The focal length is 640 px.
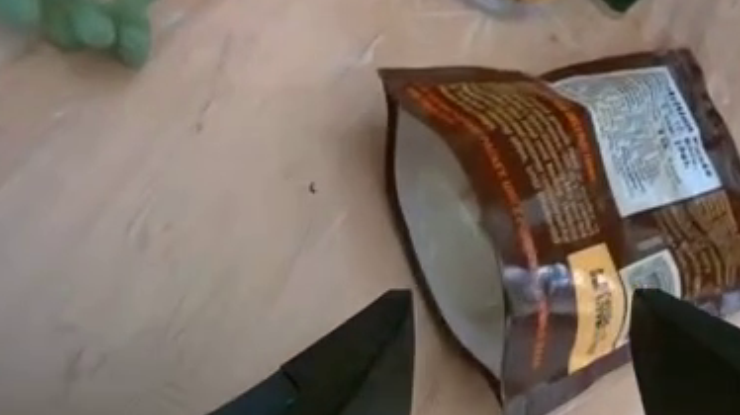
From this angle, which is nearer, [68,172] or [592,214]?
[68,172]

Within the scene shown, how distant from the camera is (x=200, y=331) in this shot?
0.11 meters

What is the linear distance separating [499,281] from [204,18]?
0.08 m

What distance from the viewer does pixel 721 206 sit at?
0.17 meters

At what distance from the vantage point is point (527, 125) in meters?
0.13

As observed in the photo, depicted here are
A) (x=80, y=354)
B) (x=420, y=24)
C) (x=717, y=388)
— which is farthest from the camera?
(x=420, y=24)

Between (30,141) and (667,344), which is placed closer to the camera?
(667,344)

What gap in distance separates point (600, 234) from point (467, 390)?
0.04 meters

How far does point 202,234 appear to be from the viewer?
11.3 cm

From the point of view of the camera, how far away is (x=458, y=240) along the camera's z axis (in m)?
0.12

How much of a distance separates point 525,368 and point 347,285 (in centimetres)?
3.6

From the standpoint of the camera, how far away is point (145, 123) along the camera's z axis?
116 millimetres

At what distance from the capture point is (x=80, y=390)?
0.10 m

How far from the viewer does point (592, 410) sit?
133mm

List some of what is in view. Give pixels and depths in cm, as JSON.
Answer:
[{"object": "flat brown packet", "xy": [570, 218], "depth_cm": 12.3}]

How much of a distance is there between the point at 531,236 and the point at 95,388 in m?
0.07

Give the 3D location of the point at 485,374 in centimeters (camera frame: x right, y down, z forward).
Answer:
(2.3, 3.3, 12.5)

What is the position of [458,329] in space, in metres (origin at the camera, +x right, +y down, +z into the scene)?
(0.017, 0.023, 0.123)
